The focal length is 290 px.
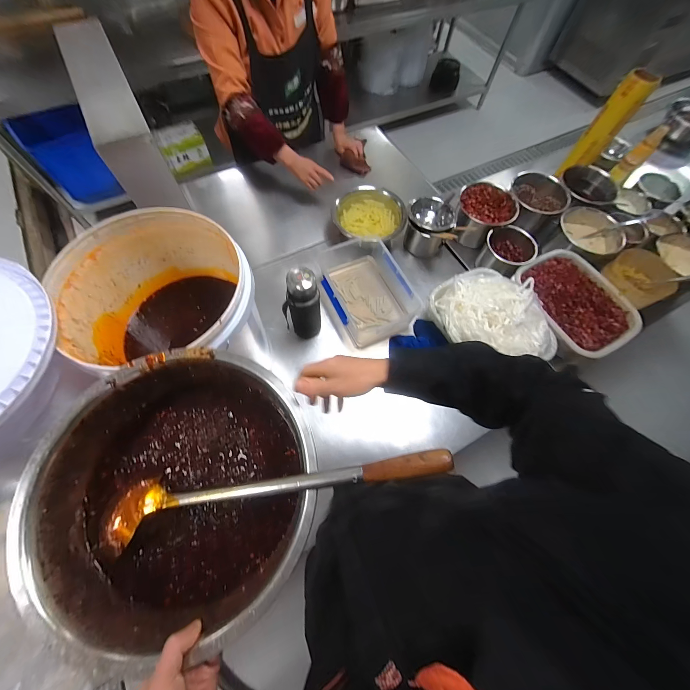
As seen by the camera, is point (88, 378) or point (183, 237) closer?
point (88, 378)

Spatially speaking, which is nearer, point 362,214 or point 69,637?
point 69,637

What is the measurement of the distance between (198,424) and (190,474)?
75 millimetres

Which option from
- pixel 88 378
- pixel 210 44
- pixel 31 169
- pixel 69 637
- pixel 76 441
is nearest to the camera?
pixel 69 637

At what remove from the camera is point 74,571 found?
38.2 centimetres

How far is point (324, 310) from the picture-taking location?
0.964 metres

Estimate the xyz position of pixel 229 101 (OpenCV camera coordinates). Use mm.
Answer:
(-344, -725, 869)

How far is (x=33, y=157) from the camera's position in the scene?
61.68 inches

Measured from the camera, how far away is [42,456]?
38.7 centimetres

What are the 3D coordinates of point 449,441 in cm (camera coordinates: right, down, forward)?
(26.9, 25.0, 75.5)

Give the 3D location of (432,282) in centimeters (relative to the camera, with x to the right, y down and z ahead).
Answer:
(27.9, -20.1, 93.4)

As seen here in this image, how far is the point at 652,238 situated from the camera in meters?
0.932

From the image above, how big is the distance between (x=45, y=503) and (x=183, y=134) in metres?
2.151

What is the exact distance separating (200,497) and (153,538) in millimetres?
98

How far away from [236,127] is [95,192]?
5.059 ft

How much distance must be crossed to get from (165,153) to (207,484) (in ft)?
6.911

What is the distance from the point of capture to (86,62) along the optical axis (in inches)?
23.82

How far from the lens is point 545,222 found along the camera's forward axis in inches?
42.48

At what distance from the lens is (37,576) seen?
34.5 cm

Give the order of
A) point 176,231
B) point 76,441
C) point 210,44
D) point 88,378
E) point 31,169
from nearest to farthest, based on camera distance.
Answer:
point 76,441 → point 88,378 → point 176,231 → point 210,44 → point 31,169

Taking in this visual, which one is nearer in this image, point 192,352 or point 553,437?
point 553,437

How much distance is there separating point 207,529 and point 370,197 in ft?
3.449

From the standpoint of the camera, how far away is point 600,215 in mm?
945
